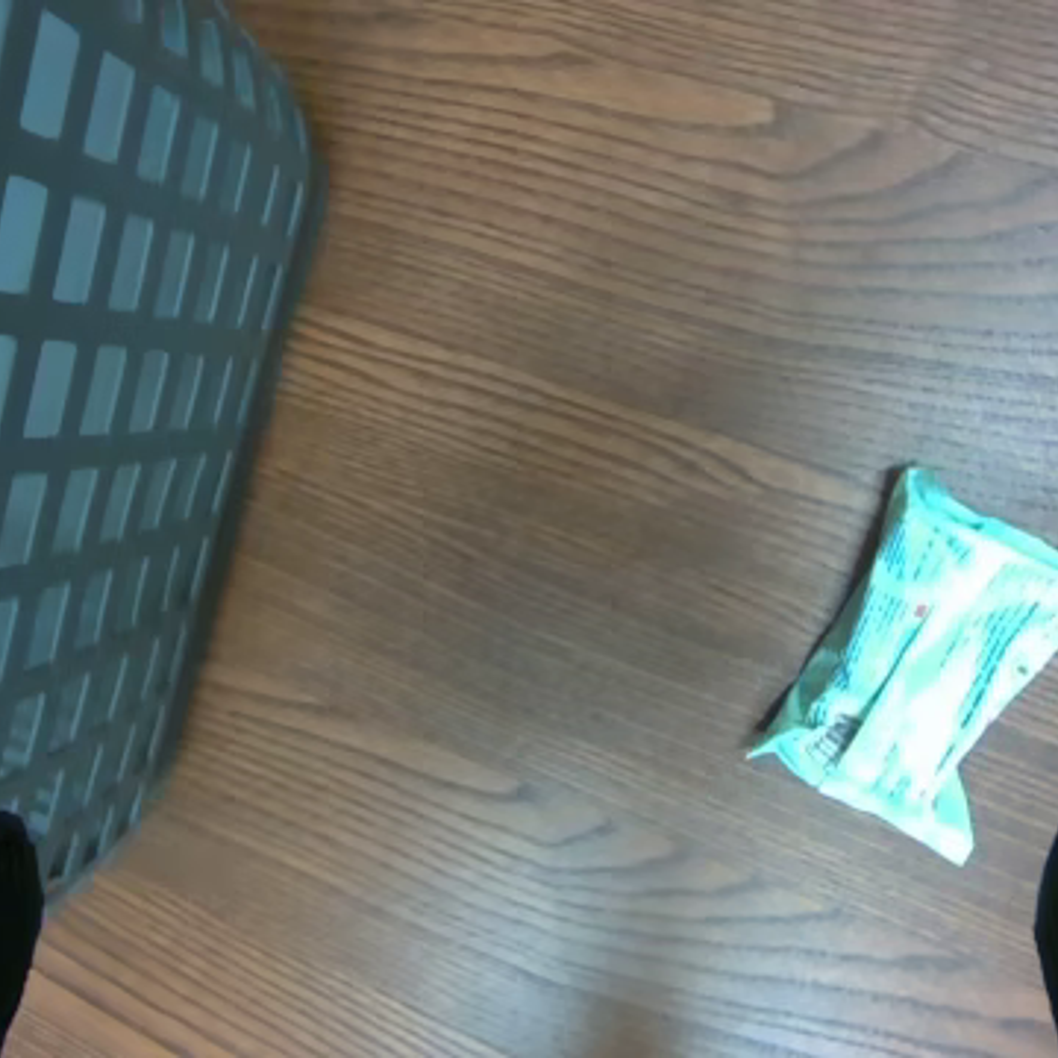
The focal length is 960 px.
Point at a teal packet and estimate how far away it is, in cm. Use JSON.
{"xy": [959, 618], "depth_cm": 34.1}
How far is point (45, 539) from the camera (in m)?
0.274
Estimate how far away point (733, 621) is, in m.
0.375
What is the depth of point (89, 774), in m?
0.359
